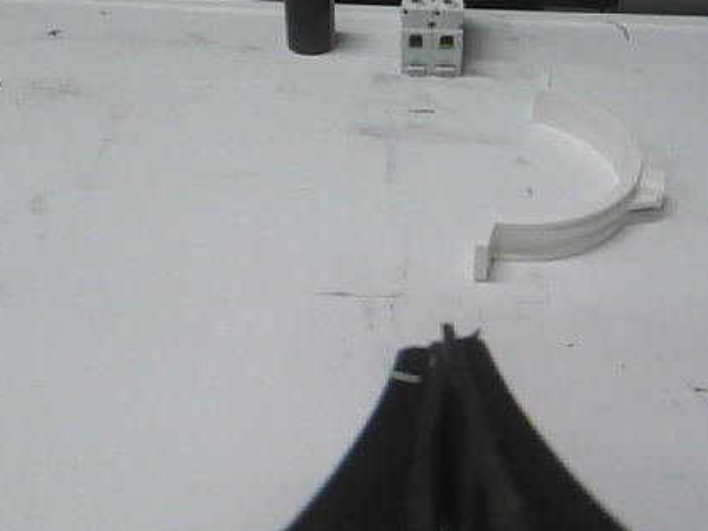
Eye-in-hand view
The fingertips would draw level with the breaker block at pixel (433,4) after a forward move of 372mm.
